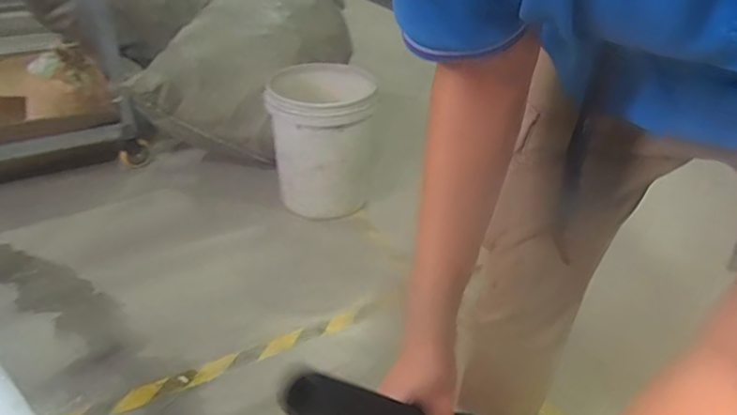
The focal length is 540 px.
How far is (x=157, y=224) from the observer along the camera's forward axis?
5.481 ft

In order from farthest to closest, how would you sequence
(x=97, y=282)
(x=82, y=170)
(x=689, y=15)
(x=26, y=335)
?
1. (x=82, y=170)
2. (x=97, y=282)
3. (x=26, y=335)
4. (x=689, y=15)

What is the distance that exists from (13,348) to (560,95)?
1.254 metres

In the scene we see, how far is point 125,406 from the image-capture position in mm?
1109

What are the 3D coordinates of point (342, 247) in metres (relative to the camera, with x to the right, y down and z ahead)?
(-0.077, 0.118, 1.616)

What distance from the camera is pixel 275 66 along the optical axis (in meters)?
1.829

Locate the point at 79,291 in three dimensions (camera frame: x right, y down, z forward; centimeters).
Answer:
(-74.2, 21.5, 139.6)

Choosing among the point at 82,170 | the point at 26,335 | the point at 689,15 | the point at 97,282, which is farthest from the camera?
the point at 82,170

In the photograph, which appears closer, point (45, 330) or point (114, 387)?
point (114, 387)

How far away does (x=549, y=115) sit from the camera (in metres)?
0.594

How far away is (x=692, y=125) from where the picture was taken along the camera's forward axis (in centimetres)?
46.1

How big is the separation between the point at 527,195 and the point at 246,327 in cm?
94.6

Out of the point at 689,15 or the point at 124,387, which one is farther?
the point at 124,387

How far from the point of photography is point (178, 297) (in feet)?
4.606

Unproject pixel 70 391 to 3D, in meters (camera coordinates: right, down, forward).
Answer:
(-0.629, 0.390, 1.151)

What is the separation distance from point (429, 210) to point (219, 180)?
4.991ft

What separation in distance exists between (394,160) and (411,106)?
25.6cm

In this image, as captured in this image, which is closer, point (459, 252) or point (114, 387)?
point (459, 252)

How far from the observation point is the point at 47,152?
175.1cm

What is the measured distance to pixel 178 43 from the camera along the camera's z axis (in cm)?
167.8

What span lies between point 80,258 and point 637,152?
146.4 centimetres

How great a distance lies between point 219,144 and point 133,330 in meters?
0.680

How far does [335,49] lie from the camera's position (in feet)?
6.628
